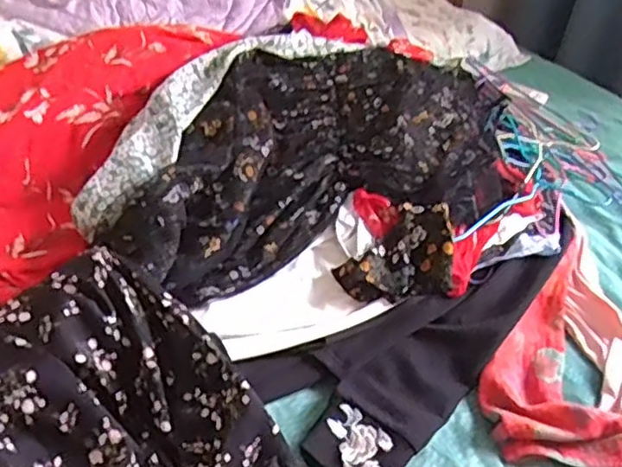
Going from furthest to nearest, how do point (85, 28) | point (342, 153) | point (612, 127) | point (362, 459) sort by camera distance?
point (612, 127) > point (85, 28) > point (342, 153) > point (362, 459)

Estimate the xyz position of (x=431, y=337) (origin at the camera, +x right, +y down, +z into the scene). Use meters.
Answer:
(0.144, 0.124, 0.787)

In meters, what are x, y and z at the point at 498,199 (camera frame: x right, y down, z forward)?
(0.255, -0.046, 0.897)

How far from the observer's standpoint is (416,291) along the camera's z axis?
2.594 ft

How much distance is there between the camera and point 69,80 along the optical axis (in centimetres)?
88.2

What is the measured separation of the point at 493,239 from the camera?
2.955ft

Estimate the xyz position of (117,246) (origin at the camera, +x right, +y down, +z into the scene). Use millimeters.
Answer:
(-211, 15, 718)

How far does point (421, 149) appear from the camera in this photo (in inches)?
36.24

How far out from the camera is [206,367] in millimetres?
648

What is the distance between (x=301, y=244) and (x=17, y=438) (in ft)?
1.229

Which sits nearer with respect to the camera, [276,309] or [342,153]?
[276,309]

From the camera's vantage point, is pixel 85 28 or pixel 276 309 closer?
pixel 276 309

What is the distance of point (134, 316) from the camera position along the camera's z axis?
2.167 ft

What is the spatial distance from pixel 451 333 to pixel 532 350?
102 mm

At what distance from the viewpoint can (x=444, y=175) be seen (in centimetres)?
89.1

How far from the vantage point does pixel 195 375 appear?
2.143ft

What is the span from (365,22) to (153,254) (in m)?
0.746

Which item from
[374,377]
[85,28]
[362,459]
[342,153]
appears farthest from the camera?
[85,28]

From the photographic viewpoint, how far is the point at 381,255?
79.9cm

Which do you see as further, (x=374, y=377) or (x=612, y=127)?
(x=612, y=127)

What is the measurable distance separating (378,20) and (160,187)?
72.3 centimetres

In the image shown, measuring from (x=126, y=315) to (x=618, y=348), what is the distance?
1.874 feet

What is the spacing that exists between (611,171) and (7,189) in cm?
93.7
